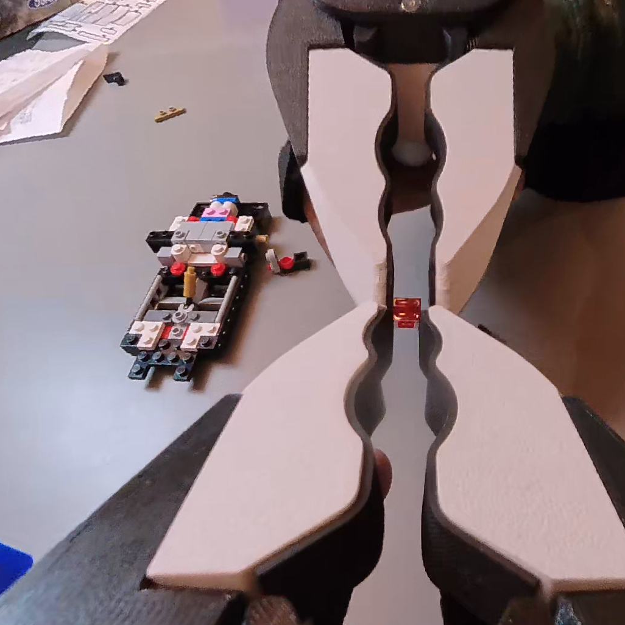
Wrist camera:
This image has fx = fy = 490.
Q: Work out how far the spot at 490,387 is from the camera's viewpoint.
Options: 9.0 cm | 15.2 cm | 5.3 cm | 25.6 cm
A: 9.0 cm
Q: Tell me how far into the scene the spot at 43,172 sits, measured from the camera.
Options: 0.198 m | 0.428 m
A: 0.428 m
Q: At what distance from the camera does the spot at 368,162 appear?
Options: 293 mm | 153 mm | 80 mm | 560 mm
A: 153 mm
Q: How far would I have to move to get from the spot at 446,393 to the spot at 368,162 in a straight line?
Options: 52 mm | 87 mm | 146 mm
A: 87 mm
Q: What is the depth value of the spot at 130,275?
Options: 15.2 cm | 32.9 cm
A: 32.9 cm
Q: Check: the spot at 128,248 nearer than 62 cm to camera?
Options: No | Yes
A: Yes
